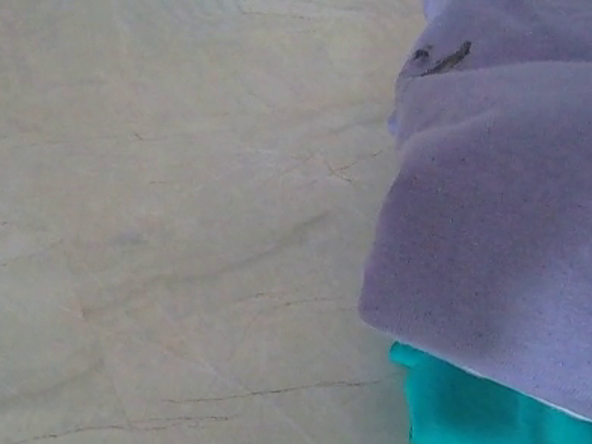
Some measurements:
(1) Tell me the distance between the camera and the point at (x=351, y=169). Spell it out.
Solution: twenty-four centimetres
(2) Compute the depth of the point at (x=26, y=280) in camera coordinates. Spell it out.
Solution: twenty-one centimetres
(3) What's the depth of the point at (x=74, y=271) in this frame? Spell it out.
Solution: twenty-one centimetres
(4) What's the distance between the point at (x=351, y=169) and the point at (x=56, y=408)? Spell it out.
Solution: fourteen centimetres
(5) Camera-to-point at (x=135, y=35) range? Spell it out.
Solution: thirty-two centimetres
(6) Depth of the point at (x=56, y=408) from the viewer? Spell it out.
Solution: seventeen centimetres
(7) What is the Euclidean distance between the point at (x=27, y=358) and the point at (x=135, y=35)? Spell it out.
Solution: twenty centimetres
